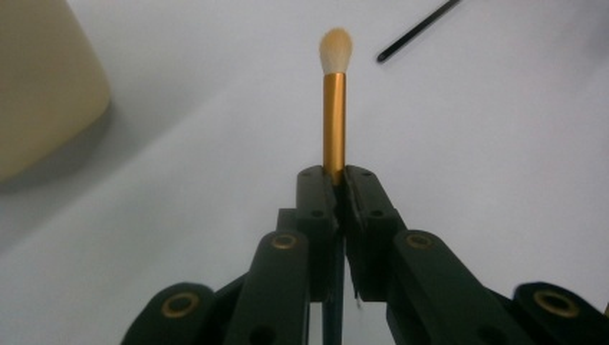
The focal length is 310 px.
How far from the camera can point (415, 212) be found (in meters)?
0.19

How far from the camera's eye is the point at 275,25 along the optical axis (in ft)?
0.68

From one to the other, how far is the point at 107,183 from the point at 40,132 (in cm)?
3.4

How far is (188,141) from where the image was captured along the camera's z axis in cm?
16.8

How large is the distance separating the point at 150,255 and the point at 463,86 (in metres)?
0.23

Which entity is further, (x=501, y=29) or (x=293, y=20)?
(x=501, y=29)

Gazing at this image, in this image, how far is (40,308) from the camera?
131 millimetres

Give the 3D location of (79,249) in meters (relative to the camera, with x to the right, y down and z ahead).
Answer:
(-0.103, 0.035, 0.141)

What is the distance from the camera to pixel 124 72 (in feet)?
0.56

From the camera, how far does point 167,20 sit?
7.35 inches

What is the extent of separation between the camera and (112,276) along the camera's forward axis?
14.1cm

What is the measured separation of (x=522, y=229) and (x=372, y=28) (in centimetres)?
17.3

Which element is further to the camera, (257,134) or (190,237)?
(257,134)

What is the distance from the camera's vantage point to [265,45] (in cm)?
19.9

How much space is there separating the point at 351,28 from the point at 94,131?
17.4 centimetres

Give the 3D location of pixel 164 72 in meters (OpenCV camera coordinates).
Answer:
(-0.080, -0.057, 0.176)

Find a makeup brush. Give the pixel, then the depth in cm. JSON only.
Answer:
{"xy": [333, 114], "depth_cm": 8.9}
